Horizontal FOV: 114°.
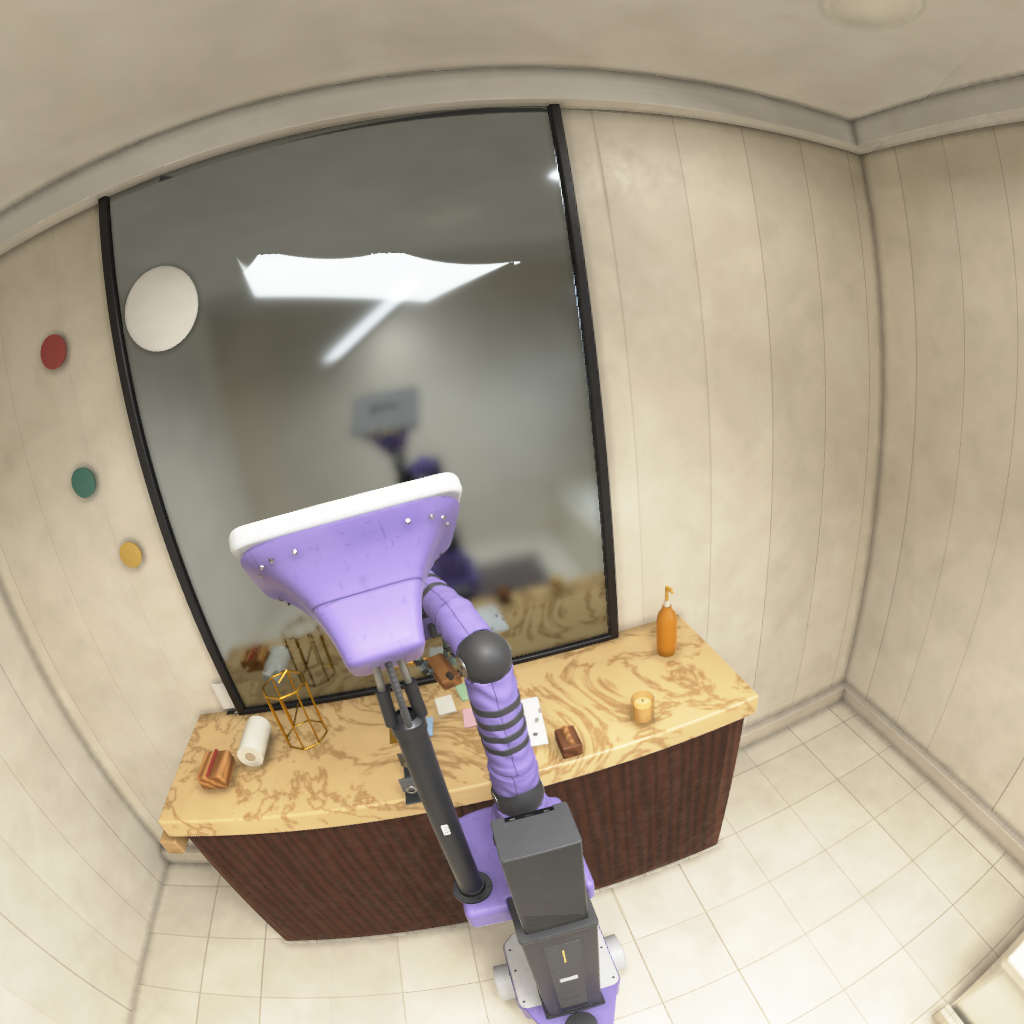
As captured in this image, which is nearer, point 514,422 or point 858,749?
point 514,422

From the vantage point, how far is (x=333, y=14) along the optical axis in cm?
71.4

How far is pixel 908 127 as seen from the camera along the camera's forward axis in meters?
1.110

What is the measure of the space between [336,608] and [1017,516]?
7.172 feet

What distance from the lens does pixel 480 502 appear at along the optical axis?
62.78 inches

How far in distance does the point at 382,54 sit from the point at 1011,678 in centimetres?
301.2

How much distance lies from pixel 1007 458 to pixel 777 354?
101.2 cm

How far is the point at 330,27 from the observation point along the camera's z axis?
2.504 ft

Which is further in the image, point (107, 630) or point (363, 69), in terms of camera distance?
point (107, 630)

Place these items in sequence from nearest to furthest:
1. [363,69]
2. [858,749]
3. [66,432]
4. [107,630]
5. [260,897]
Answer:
[363,69], [66,432], [260,897], [107,630], [858,749]

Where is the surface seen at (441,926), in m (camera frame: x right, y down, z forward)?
(-0.282, 1.659, 1.578)

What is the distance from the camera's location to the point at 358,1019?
1.166m

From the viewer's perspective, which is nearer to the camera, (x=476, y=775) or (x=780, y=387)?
(x=476, y=775)

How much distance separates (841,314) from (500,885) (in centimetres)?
225.6

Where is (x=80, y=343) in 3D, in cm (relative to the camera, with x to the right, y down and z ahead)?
(-136.9, -53.5, 116.5)

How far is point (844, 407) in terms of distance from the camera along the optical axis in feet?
5.976

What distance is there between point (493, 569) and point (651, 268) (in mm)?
1115

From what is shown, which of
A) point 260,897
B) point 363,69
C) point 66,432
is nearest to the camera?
point 363,69

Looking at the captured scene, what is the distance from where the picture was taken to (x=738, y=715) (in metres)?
1.420

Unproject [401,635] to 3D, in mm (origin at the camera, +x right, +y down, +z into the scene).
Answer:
(-147, 164, 659)

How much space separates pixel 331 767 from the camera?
54.27 inches

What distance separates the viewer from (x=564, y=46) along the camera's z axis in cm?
102.0

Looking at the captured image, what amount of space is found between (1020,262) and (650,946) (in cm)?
278.4
